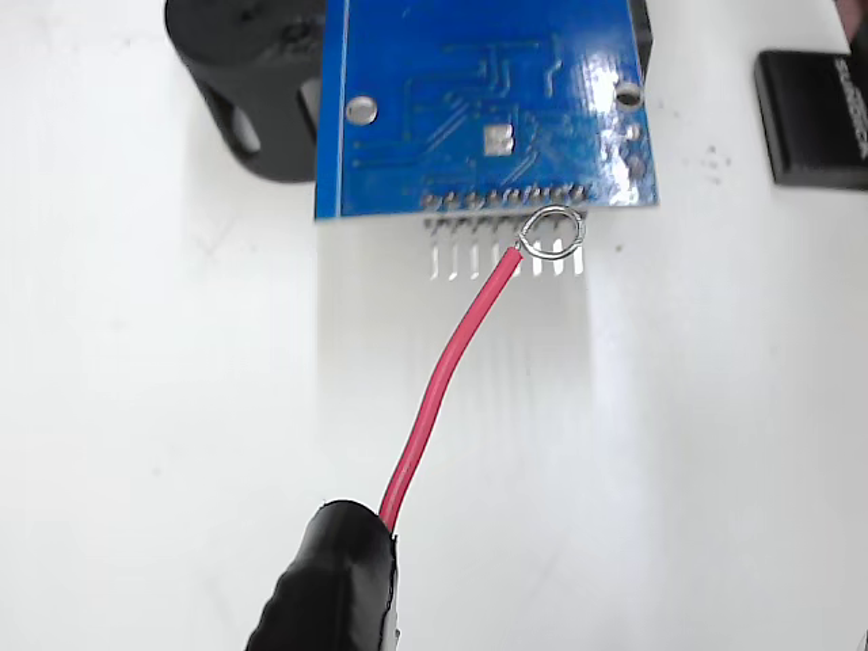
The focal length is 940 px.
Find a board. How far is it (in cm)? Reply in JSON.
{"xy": [474, 96], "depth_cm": 24.2}
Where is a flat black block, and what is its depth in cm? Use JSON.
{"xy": [813, 117], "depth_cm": 31.0}
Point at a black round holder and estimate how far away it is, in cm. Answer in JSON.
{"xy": [251, 82], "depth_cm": 26.3}
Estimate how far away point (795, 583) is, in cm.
26.9
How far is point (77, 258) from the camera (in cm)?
32.5
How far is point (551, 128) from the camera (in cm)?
23.7
